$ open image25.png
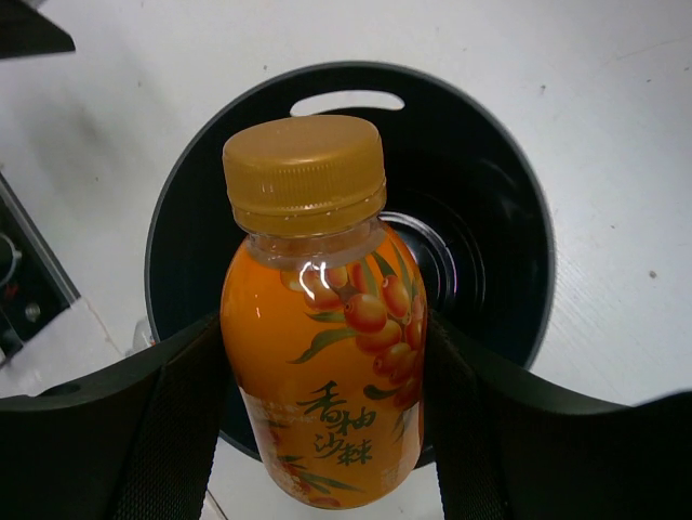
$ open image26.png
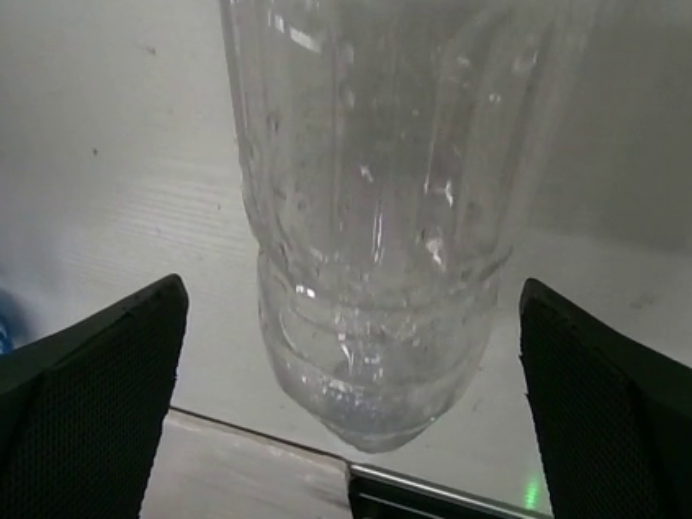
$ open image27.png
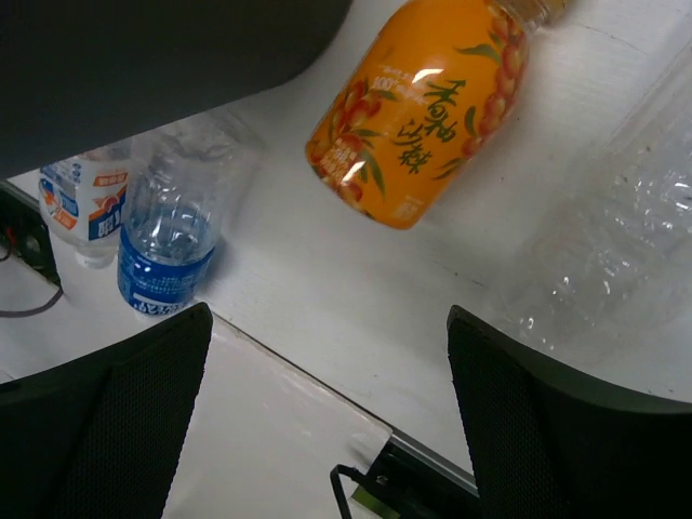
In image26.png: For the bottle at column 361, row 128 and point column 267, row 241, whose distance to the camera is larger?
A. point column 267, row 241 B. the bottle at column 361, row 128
A. point column 267, row 241
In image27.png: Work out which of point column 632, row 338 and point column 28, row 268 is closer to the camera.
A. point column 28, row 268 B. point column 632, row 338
B. point column 632, row 338
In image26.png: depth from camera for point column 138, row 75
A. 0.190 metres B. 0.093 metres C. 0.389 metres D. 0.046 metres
A. 0.190 metres
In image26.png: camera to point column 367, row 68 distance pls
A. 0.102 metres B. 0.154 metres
B. 0.154 metres
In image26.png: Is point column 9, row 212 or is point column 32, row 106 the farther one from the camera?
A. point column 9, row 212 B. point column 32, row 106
A. point column 9, row 212
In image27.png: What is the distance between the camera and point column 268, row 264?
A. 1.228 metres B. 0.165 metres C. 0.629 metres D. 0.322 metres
D. 0.322 metres
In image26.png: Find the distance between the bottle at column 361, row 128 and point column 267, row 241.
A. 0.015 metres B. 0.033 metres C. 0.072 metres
C. 0.072 metres
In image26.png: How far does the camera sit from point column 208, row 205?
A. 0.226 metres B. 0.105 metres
A. 0.226 metres
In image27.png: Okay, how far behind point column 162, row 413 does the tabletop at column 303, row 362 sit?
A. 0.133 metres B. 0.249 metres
B. 0.249 metres
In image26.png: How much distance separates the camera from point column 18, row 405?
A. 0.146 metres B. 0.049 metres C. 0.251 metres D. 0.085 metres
D. 0.085 metres
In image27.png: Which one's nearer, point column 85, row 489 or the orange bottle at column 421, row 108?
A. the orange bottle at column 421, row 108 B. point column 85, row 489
B. point column 85, row 489
